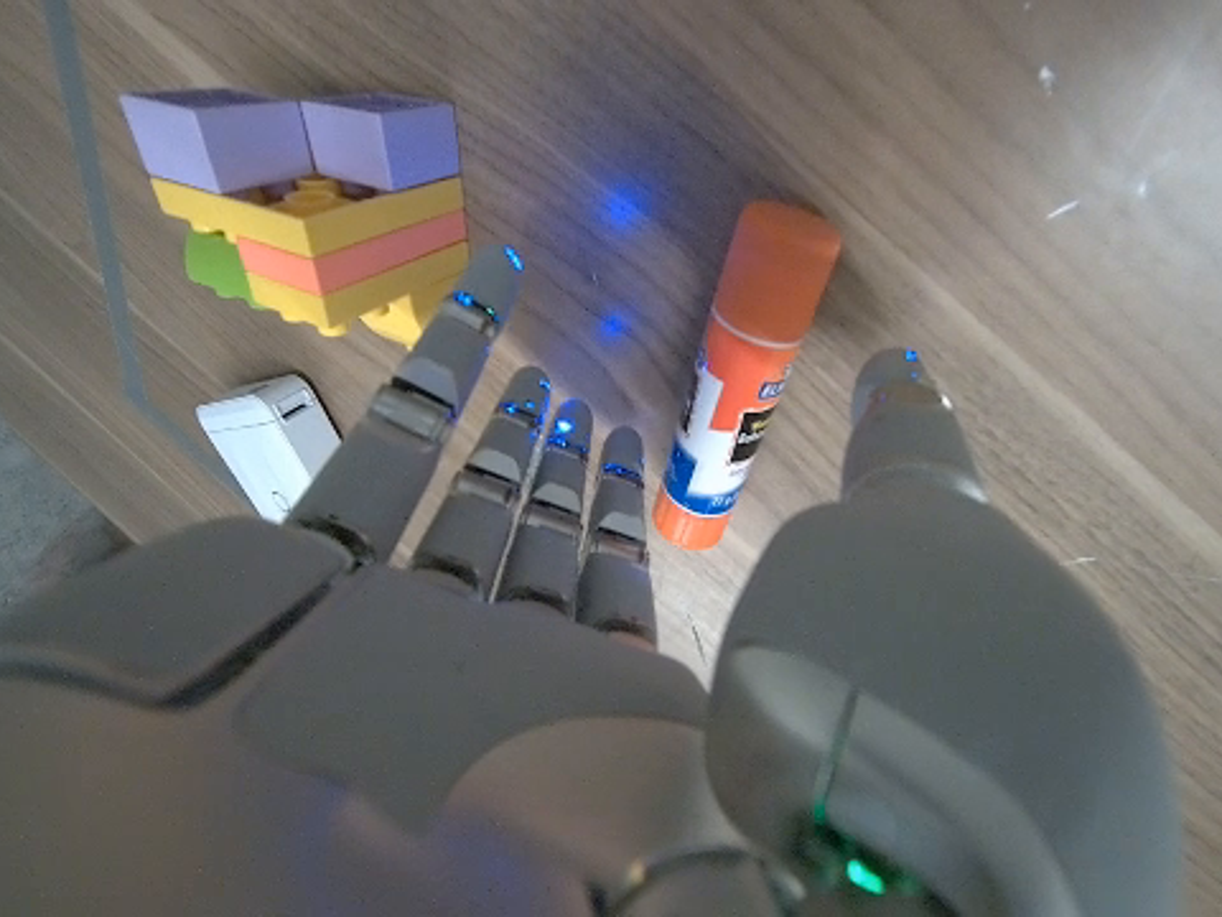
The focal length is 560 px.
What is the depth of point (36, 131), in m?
0.291
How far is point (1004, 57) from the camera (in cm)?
12.1
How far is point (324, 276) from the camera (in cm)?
15.9
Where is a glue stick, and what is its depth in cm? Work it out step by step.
Position in the image: (729, 421)
Edge pixels: (667, 540), (801, 207)
Apparent size = sqrt((801 - 667)**2 + (540 - 207)**2) = 359 px
Actual size ~ 10.4 cm
Depth = focal length * actual size / apparent size = 560 * 10.4 / 359 = 16.2 cm
